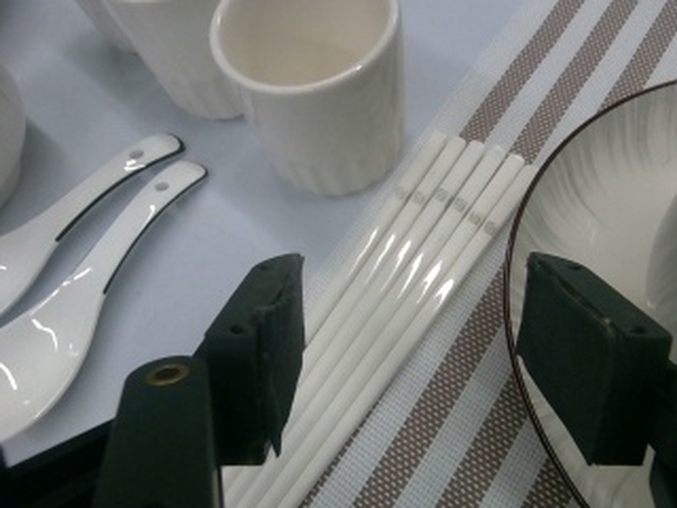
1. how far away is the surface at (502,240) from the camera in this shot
0.179 m
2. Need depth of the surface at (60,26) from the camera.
0.274 m
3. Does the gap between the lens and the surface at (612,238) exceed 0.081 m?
yes
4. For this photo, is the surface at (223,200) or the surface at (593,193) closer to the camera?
the surface at (593,193)
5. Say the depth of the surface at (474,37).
0.224 m
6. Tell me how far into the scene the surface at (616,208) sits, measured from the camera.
0.167 m
